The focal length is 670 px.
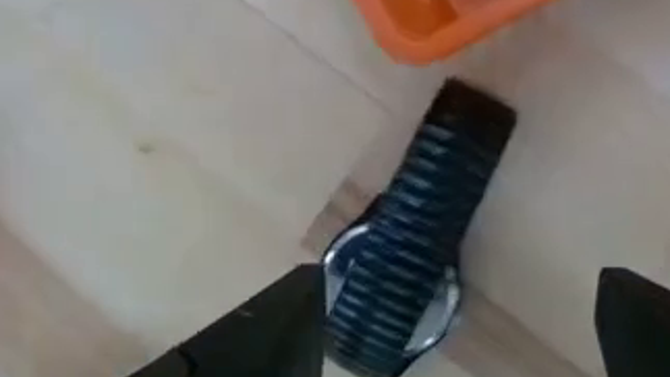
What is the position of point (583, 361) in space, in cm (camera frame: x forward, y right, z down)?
(16.6, 6.3, 4.4)

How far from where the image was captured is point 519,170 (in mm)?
167

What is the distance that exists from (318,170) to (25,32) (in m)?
0.10

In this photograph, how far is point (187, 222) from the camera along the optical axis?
0.19 m

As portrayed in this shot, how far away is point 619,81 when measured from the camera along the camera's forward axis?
0.16 metres

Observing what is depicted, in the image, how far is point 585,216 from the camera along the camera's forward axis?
0.16 meters

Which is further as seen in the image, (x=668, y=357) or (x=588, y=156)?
(x=588, y=156)

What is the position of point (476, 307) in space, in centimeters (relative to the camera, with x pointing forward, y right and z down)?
(17.2, 3.7, 3.1)

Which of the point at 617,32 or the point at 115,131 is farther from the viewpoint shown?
the point at 115,131

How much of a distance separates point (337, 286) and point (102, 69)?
0.313 ft

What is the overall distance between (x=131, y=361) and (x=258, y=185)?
0.06 metres

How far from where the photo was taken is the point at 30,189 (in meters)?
0.20

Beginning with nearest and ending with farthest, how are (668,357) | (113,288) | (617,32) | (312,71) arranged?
(668,357) → (617,32) → (312,71) → (113,288)

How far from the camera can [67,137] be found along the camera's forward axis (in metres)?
0.20

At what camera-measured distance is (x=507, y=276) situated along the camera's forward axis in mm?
169

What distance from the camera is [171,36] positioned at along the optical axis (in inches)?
7.48

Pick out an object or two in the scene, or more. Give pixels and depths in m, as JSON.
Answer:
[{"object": "black-banded watch", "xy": [409, 251], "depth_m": 0.149}]

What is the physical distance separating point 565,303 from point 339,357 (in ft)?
0.19
